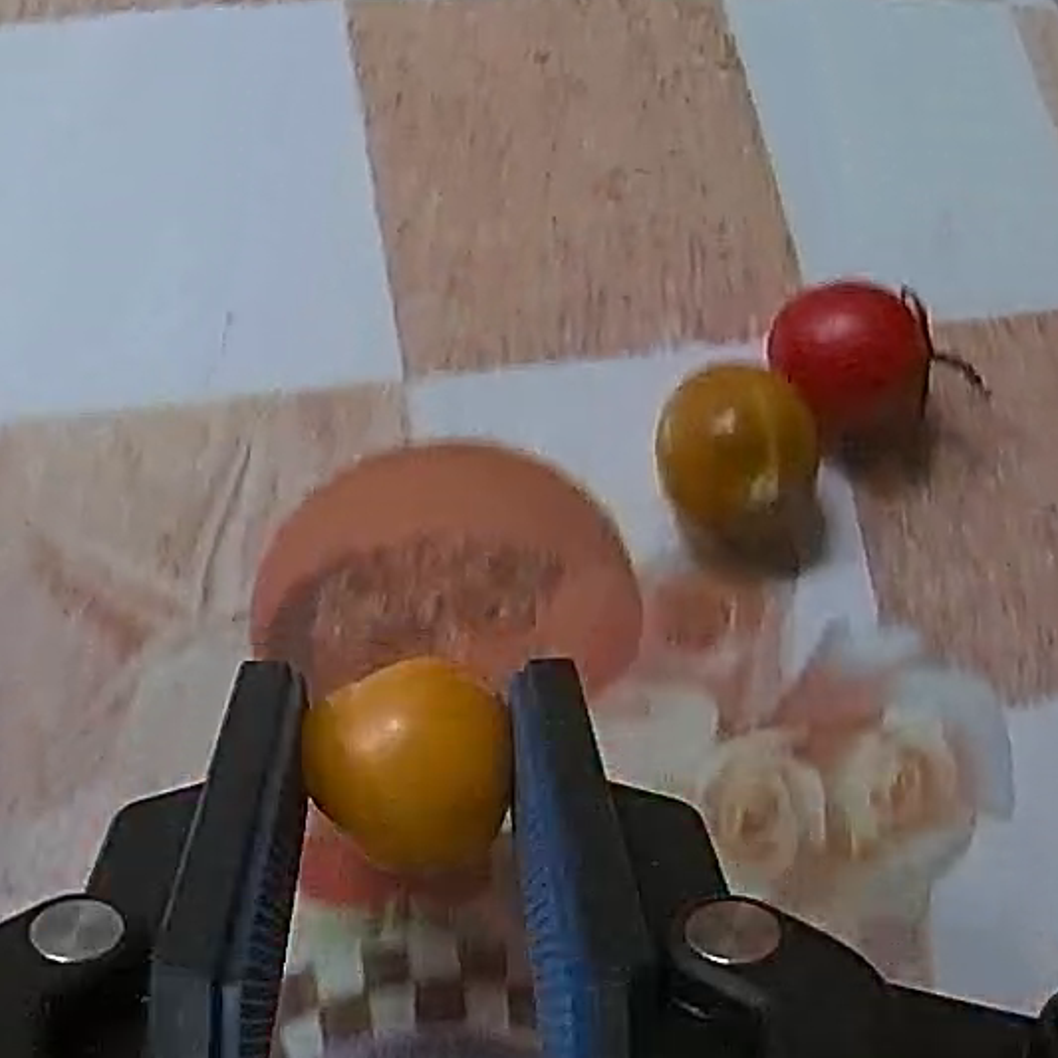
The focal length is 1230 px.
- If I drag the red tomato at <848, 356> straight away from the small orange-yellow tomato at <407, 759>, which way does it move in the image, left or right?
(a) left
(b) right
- (b)
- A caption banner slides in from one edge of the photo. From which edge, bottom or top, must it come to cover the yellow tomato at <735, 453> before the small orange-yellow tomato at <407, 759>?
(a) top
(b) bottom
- (a)
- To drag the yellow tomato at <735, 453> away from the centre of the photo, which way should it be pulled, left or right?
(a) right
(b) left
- (a)
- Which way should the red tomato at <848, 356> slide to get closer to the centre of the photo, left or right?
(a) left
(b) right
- (a)
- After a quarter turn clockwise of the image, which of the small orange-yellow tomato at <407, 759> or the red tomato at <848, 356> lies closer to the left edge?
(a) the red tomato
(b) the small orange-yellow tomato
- (b)
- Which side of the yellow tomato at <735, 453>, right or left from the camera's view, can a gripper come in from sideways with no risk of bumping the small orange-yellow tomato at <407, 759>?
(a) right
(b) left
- (a)
